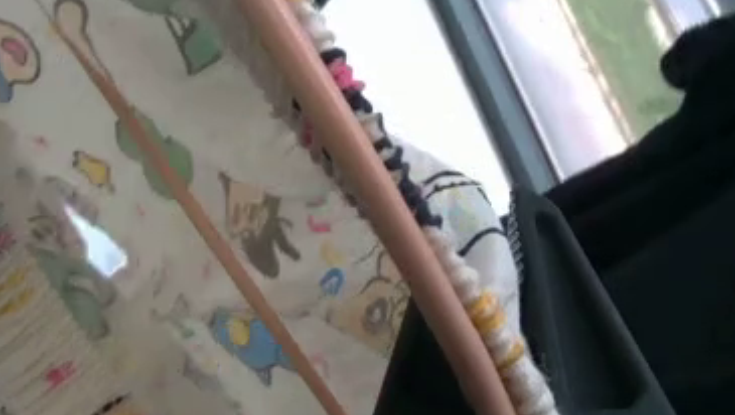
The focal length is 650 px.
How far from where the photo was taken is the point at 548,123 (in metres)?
1.553

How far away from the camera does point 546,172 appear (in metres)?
1.538

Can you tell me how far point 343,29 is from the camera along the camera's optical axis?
150.2 centimetres

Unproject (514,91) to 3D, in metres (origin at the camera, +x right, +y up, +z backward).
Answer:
(0.368, 0.287, -1.600)

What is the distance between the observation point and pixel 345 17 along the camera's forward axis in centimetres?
152.5

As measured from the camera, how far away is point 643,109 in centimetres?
133.5

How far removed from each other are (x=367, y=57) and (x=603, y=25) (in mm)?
525

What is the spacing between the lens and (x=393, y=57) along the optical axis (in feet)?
5.049

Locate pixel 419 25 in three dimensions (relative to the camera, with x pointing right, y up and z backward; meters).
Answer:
(0.134, 0.450, -1.625)

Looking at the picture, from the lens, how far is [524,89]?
1.593m

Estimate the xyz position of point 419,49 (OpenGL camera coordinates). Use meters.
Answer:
(0.131, 0.383, -1.592)

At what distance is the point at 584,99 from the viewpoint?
1453mm

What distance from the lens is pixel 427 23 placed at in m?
1.639
